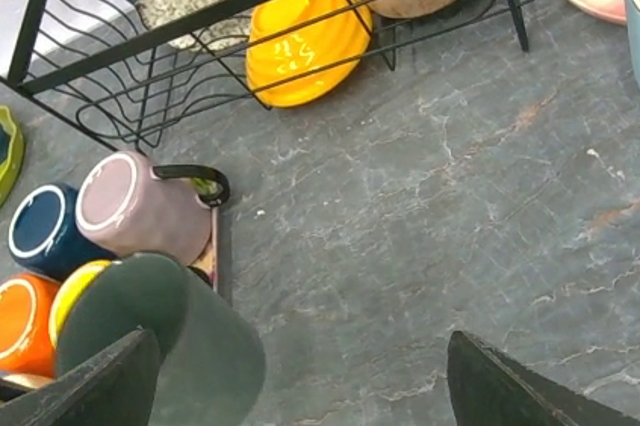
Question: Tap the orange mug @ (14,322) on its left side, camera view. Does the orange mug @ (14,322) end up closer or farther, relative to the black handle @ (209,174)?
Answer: closer

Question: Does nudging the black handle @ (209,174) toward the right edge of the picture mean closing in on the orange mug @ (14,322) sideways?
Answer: no

